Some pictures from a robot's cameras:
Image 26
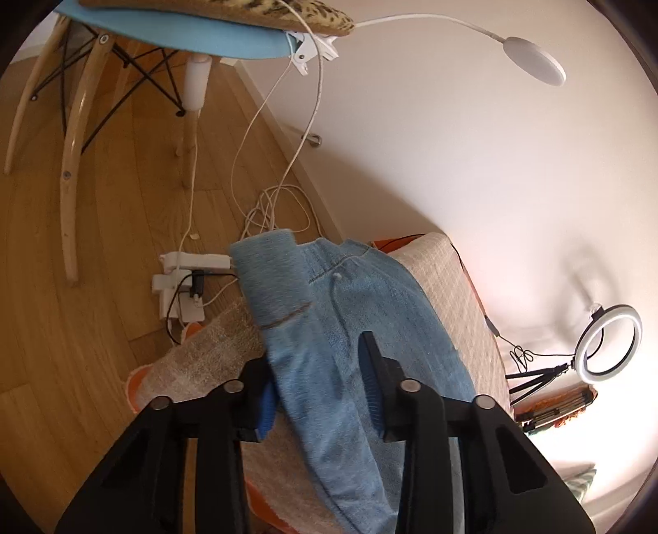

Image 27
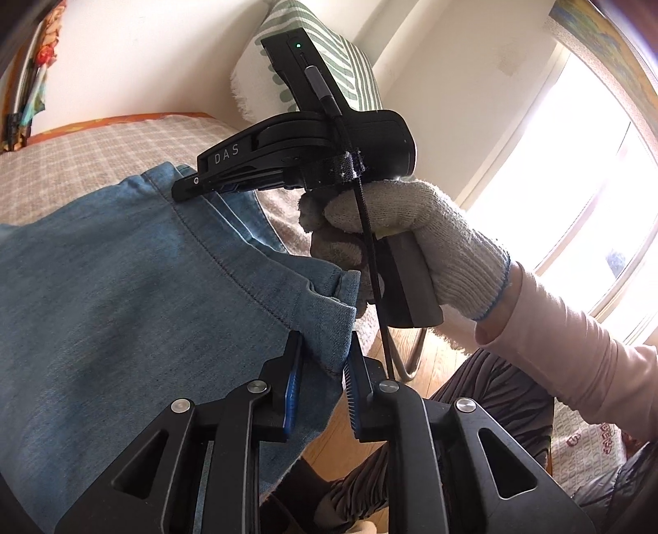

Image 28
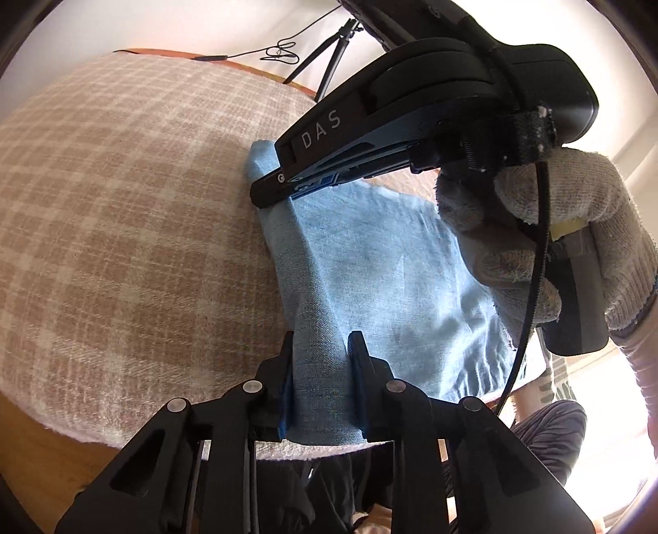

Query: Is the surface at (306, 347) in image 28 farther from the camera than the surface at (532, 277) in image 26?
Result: No
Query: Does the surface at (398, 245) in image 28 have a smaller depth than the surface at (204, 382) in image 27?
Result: No
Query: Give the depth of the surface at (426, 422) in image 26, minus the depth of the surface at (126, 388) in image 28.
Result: -2.9 cm
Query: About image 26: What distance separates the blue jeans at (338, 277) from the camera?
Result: 18.3 cm
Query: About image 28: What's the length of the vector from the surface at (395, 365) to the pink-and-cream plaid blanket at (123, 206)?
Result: 22.5 cm
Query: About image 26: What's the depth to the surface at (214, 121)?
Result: 67.6 cm
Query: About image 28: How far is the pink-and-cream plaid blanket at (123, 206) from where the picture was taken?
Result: 12.8 cm
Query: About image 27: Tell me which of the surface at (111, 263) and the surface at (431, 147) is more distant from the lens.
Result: The surface at (431, 147)
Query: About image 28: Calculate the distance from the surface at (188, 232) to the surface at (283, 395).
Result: 12.4 cm
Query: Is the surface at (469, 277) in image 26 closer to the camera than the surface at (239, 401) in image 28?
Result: No
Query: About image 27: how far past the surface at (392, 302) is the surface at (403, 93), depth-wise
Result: 80.7 cm
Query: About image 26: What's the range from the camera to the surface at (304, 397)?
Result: 9.7 cm
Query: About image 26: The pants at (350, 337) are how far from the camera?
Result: 15.8 cm
